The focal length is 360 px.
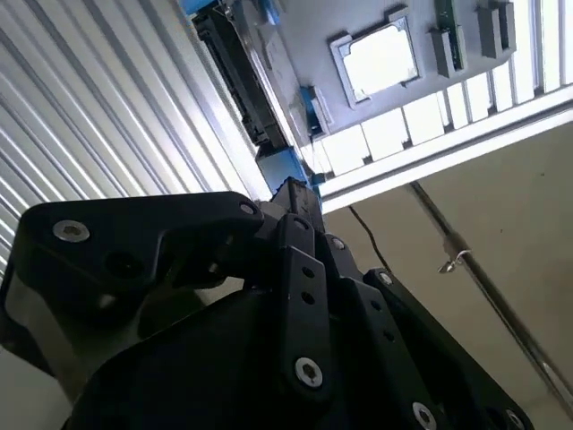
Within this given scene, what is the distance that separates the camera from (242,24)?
149mm

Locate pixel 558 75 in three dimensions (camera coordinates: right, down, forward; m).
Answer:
(0.233, -0.117, 0.300)

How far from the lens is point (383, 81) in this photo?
284 millimetres

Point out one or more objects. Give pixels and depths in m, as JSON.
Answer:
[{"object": "small square silver chip", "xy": [380, 58], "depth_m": 0.276}]

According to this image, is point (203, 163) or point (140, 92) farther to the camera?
point (203, 163)

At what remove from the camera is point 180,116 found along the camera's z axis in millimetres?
320

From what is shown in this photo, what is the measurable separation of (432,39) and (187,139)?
0.738ft

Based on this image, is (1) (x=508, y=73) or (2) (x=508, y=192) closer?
(1) (x=508, y=73)

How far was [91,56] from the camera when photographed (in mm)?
292

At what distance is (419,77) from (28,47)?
0.322 m

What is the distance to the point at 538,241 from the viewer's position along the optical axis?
133.1cm

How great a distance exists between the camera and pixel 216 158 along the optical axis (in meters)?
0.343

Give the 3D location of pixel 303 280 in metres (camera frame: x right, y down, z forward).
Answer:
(0.005, 0.017, 0.089)

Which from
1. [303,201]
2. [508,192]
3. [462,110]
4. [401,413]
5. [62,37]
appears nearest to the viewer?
[401,413]

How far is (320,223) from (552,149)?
4.426ft

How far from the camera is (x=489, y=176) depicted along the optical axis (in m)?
1.205

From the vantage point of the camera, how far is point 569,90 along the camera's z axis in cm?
30.5

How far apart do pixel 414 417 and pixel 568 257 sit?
1.695 m
